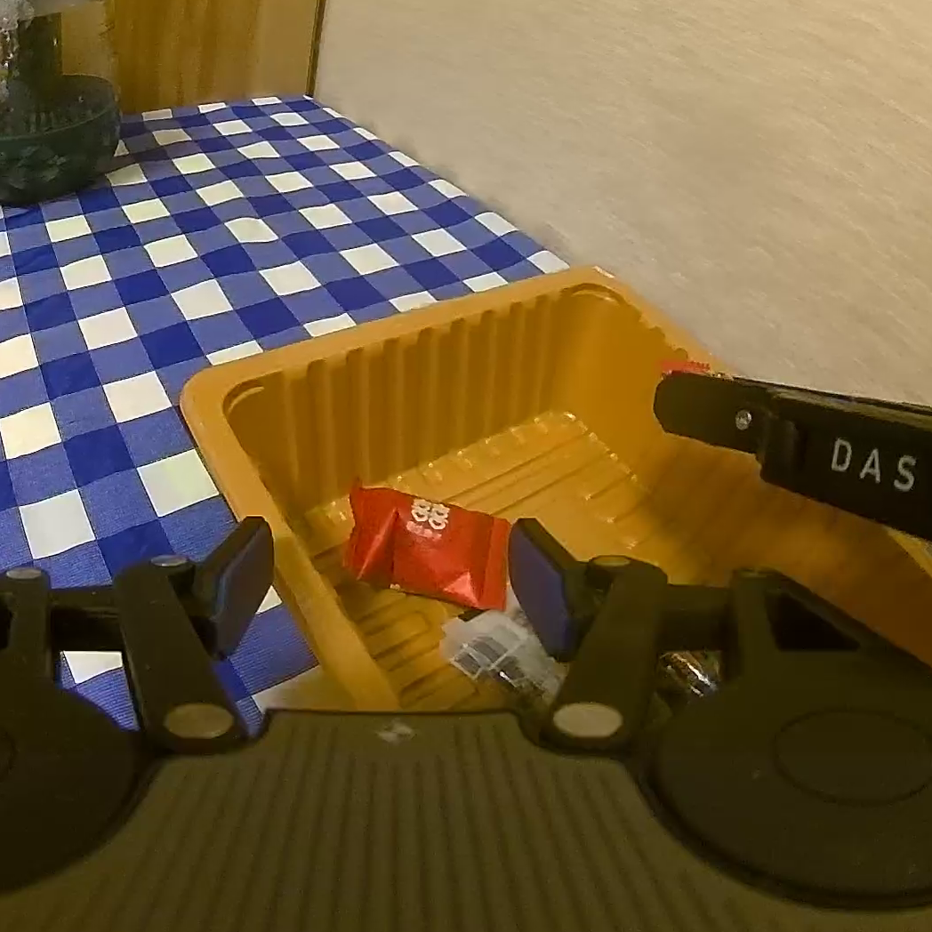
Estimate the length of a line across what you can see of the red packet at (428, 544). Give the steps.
True size ~ 3.4 cm
Opposite edges: (416, 593), (439, 503)
Size in the image = sqrt((439 - 416)**2 + (593 - 503)**2) = 93 px
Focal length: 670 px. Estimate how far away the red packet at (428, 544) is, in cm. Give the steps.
Distance = focal length * true size / size in the image = 670 * 3.4 / 93 = 24.5 cm
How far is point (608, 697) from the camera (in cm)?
6.3
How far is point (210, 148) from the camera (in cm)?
49.8
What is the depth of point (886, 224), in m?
0.258
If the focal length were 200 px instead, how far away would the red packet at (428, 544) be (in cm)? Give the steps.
Distance = focal length * true size / size in the image = 200 * 3.4 / 93 = 7.3 cm
